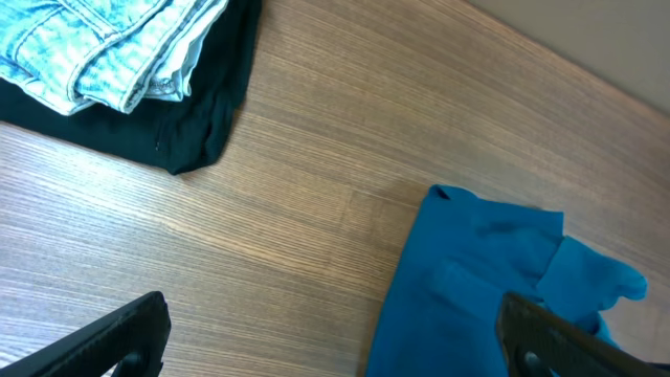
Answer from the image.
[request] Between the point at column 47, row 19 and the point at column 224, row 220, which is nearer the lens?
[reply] The point at column 47, row 19.
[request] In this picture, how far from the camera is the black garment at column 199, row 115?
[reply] Roughly 30.2cm.
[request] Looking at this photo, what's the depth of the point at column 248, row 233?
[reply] Roughly 33.2cm.
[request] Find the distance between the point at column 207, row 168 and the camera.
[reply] Roughly 32.8cm.
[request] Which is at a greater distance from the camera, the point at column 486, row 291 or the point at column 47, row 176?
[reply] The point at column 486, row 291.
